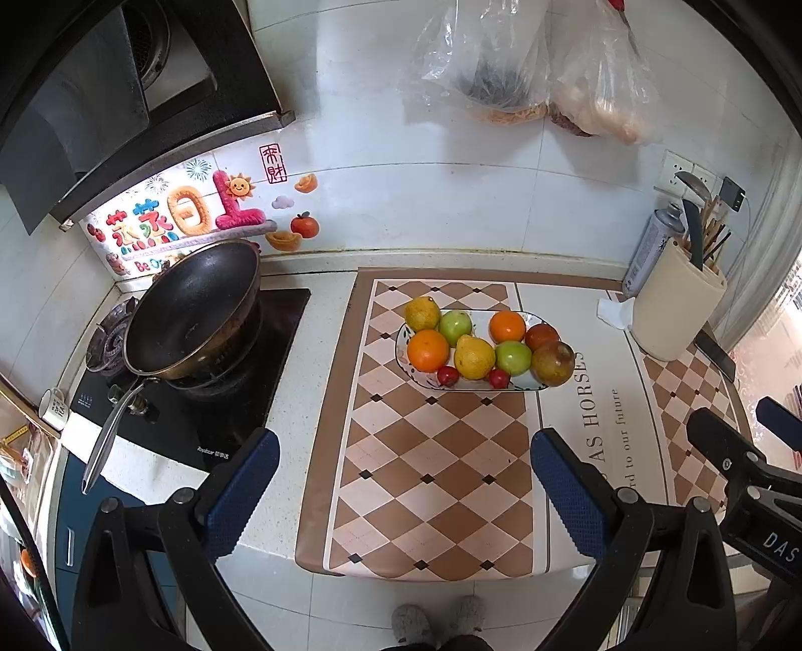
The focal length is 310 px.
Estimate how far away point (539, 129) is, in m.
0.38
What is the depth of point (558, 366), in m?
0.38
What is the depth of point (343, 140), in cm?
42.9
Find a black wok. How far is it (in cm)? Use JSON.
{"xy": [193, 313], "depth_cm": 51.2}
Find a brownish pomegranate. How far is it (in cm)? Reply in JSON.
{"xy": [553, 363], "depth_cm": 38.1}
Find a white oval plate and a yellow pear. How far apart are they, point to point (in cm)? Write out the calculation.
White oval plate: at (522, 387), depth ≈ 43.2 cm
Yellow pear: at (474, 357), depth ≈ 41.9 cm
Gap across the image ≈ 9.1 cm
Depth gap = 43.2 - 41.9 = 1.3 cm
Straight-line distance = √(gap across the image² + depth gap²) = √(9.1² + 1.3²) = 9.2 cm
